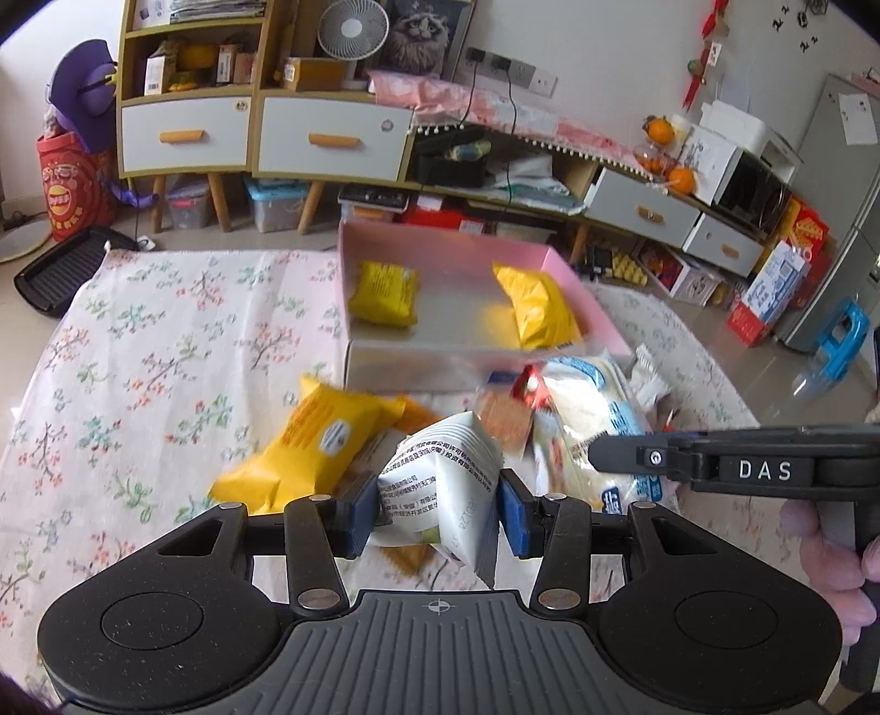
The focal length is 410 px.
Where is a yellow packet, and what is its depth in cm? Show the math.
Pixel: (545, 321)
Edge pixels: (514, 309), (561, 292)
Size in pixels = √((561 - 514)² + (309 - 292)²) = 50 px
Physical size ≈ 4.8 cm
Distance from the camera = focal length × physical size / size in pixels = 410 × 4.8 / 50 = 39.4 cm
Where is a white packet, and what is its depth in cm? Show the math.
Pixel: (438, 485)
Edge pixels: (378, 484), (494, 501)
Size in pixels = √((494 - 378)² + (501 - 484)²) = 117 px
Physical size ≈ 3.7 cm
Distance from the camera = focal length × physical size / size in pixels = 410 × 3.7 / 117 = 13.0 cm
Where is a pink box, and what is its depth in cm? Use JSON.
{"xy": [454, 298], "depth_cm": 41.1}
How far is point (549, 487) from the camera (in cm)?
25.7
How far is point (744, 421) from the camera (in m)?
0.407
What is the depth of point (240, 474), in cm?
19.9
